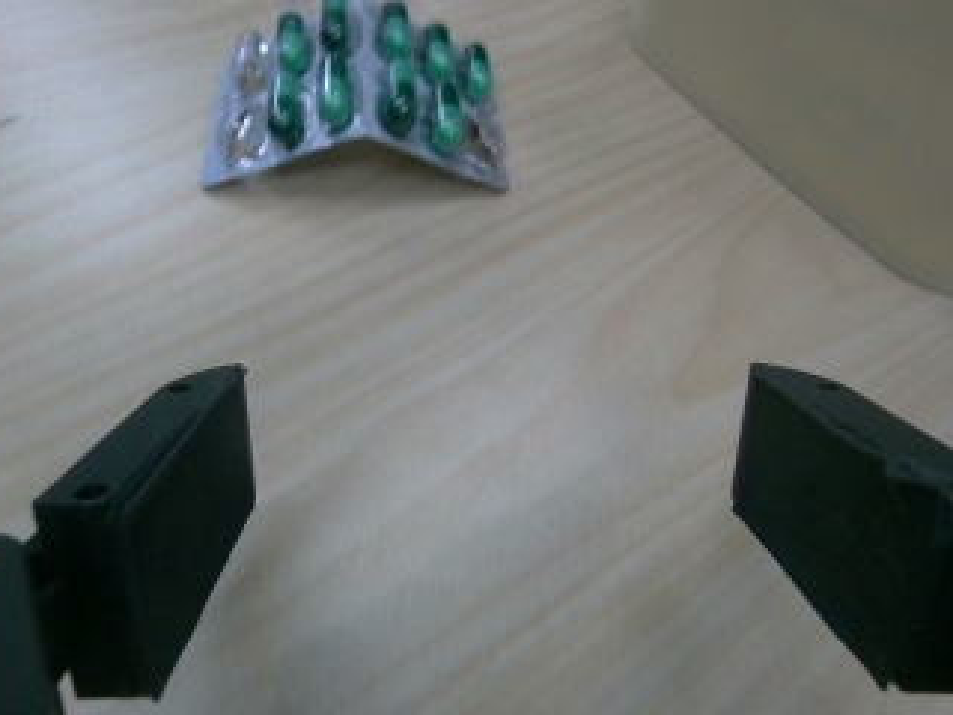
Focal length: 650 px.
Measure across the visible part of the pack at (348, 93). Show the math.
Actual size ≈ 7.4 cm
Edges: (222, 92), (496, 95)
Apparent size = √((496 - 222)² + (95 - 92)²) = 274 px
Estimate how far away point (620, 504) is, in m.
0.123
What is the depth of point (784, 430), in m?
0.082
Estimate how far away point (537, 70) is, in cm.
19.7
